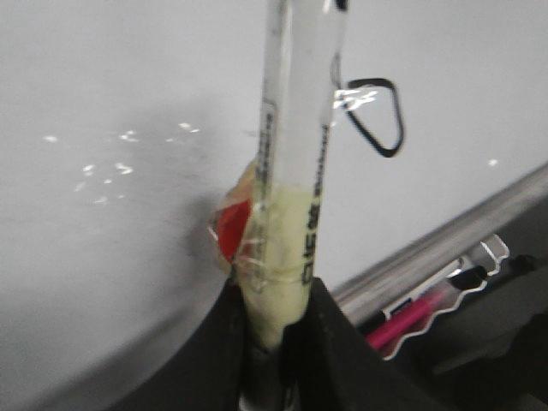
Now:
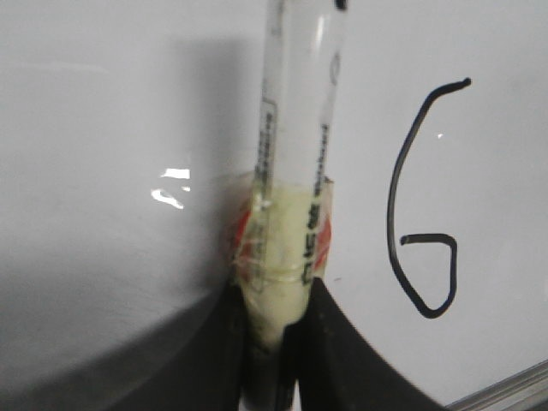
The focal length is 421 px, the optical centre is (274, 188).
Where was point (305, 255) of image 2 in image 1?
moved
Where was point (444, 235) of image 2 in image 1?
[384, 80]
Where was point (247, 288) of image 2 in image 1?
on the gripper
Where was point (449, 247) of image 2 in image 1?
[389, 91]
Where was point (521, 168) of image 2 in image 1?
[437, 16]
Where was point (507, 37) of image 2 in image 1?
out of view
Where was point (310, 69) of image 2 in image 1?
moved
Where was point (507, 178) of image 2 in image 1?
[426, 26]
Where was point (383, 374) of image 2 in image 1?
on the gripper
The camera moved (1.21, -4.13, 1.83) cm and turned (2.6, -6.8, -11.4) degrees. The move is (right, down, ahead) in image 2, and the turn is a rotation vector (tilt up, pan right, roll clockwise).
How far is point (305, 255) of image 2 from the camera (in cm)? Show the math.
Match in image 1: it moved, so can't triangulate
Depth: about 8.6 cm
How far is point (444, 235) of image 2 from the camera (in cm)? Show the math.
Match in image 1: (384, 80)
Lens distortion: small
With the camera's turn undone = (384, 80) rotated by (-2.6, 6.8, 11.4) degrees = (456, 126)
Parallax in y = 126 - 235 = -109 px
Pixels from centre = 126 - 188 = -62 px
Depth = (focal length * move down - pixels from centre * move ahead) / parallax = (421 * (-4.13) - (-62) * 1.83) / (-109) = (-1738.73 - (-113.46)) / (-109) = -1625.27 / (-109) = 14.9 cm
